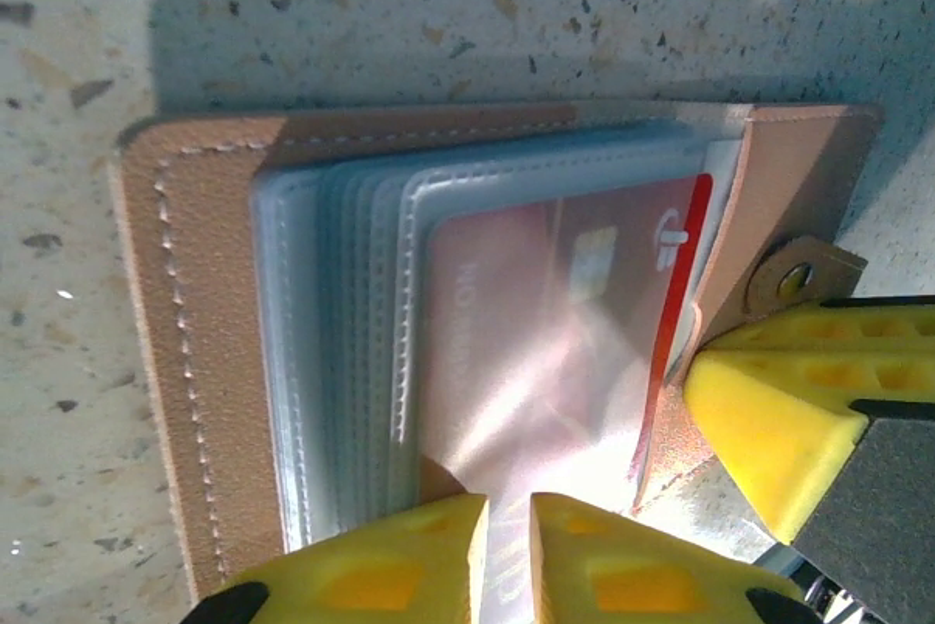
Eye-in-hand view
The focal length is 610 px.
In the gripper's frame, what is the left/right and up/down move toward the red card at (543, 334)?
0.5 centimeters right; 3.1 centimeters up.

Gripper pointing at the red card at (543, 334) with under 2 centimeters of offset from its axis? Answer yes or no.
No.

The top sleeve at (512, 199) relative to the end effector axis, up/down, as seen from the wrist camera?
5.2 centimeters up.

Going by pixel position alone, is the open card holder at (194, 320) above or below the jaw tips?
Above.

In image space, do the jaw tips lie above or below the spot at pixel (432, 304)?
Below.

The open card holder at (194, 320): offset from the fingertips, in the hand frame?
3.4 centimeters left; 4.2 centimeters up; 1.1 centimeters back.

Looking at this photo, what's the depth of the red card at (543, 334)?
Approx. 8.4 centimeters.

